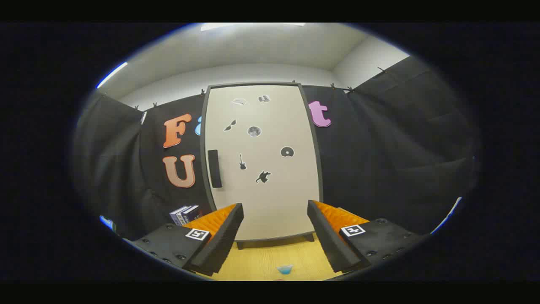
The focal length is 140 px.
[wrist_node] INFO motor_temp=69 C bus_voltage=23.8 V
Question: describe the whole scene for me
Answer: A gripper with two dark fingers with orange inner faces and small printed markers points at an upright pale panel with a dark frame and a dark handle on its left. Black cloth hangs around it, with large letters including an orange F, a tan U and a pink t. There's a light wood-colored surface at the bottom with a small bluish item on it, and a pale ceiling above.

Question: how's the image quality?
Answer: Fisheye distortion, dark corners, a bit soft

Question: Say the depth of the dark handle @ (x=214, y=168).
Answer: About 38.9 cm

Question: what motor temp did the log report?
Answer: The log reported a motor temp of 69 C.

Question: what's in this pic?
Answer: A fisheye view past two gripper fingers of a pale door-like panel with dark stickers, set against black fabric with big colored letters on it.

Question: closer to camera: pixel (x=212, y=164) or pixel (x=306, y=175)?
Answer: Pixel (x=212, y=164)

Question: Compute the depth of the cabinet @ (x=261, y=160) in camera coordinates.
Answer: About 44.5 cm

